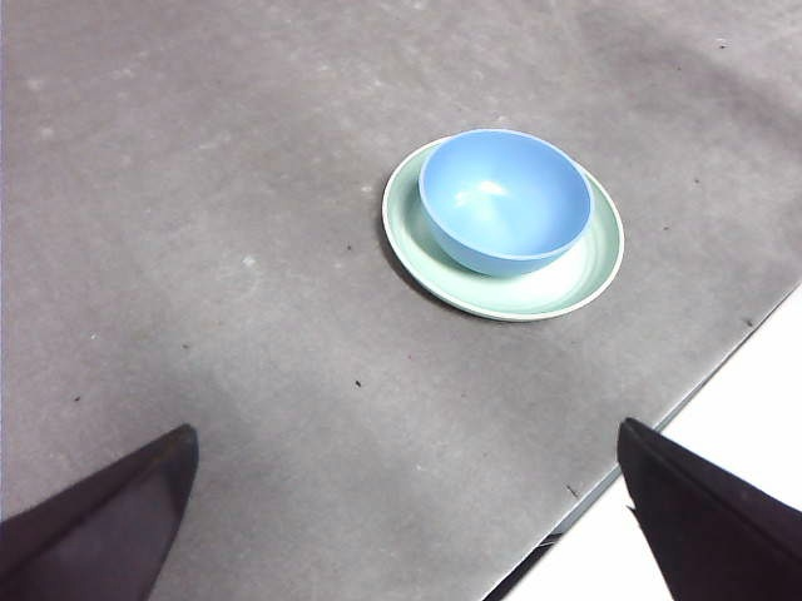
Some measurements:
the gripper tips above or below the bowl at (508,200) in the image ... Below
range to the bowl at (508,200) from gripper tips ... 15.7 inches
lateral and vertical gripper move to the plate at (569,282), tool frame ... Right by 5.1 inches, then down by 3.1 inches
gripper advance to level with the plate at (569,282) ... 13.4 inches
